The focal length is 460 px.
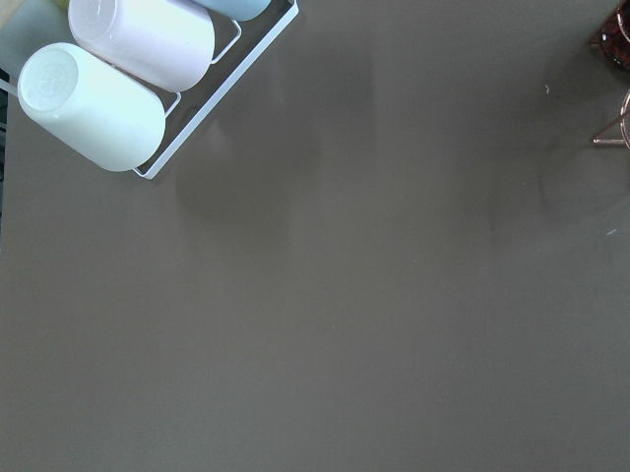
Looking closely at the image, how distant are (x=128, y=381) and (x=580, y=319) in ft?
1.360

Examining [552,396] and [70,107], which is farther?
[552,396]

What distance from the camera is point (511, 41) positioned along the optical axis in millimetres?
418

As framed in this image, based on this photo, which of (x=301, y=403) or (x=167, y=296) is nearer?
(x=301, y=403)

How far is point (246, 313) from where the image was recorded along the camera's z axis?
1.415 ft

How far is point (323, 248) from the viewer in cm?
42.6

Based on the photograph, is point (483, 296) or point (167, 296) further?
point (167, 296)

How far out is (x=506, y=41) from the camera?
1.373 ft

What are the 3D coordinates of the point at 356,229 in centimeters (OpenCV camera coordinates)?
(3.8, -0.8, 42.3)

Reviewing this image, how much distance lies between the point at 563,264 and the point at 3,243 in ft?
1.795

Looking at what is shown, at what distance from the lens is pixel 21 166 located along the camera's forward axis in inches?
19.05

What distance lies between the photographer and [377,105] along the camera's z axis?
0.431m

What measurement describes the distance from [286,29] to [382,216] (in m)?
0.210

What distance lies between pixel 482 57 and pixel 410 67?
0.065 meters

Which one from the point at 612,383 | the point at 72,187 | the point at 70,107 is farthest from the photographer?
the point at 72,187

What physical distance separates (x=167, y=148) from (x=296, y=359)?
23.8 centimetres

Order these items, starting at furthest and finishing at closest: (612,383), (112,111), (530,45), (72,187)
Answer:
1. (72,187)
2. (530,45)
3. (612,383)
4. (112,111)

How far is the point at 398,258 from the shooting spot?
415 mm

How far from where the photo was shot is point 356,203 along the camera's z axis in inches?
16.75

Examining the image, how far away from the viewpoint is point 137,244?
45.5cm

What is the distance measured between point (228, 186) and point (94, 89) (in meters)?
0.162

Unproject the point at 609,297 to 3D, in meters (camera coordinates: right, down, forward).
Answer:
(0.248, 0.050, 0.385)

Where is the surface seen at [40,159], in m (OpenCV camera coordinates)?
(-0.289, -0.083, 0.481)
